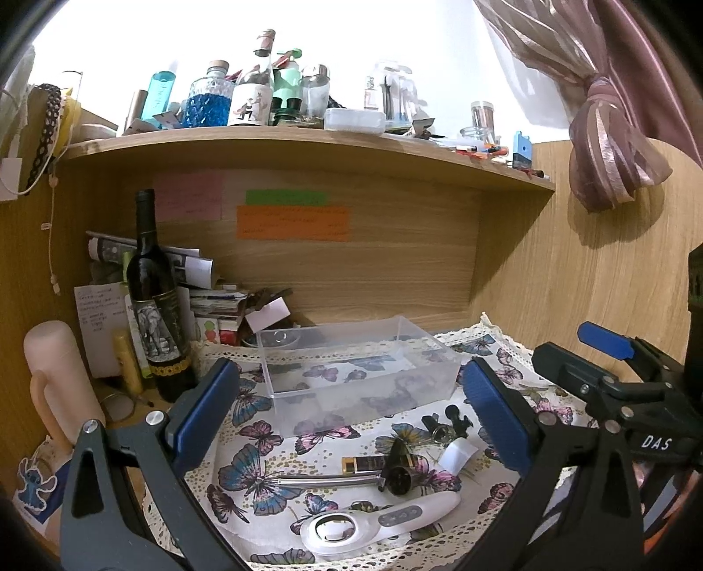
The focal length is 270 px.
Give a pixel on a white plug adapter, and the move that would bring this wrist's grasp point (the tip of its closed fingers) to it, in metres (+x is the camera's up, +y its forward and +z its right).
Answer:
(457, 454), offset (-0.141, 0.091, 0.110)

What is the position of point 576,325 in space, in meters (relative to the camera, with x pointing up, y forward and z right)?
(-0.068, 0.326, 0.371)

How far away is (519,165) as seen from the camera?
0.387 m

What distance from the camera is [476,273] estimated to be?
0.591 metres

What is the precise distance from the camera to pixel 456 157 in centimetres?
29.1

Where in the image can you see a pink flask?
[57,377]

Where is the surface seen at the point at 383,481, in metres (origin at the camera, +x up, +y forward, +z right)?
(-0.192, 0.211, 0.032)

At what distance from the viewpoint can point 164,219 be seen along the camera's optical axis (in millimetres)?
396

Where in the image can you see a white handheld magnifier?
(377, 522)

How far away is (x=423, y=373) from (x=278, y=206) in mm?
359

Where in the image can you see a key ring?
[446, 426]

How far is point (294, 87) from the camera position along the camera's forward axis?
329mm

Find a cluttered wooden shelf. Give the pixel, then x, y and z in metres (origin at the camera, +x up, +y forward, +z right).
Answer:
[307, 145], at (0.150, 0.263, -0.047)

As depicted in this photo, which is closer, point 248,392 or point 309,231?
point 248,392

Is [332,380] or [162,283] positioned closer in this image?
[162,283]

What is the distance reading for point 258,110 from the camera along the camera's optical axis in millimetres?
248

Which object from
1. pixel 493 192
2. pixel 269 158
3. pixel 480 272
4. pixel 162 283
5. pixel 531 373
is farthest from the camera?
pixel 480 272

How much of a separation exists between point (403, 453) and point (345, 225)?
39.0cm

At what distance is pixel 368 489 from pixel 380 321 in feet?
0.946

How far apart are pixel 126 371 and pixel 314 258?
386mm

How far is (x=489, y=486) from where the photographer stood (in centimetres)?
19.7

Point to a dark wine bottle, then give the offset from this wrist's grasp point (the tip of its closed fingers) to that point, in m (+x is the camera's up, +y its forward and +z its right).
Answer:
(161, 316), offset (-0.005, 0.138, -0.231)

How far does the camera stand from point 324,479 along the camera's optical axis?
0.720ft
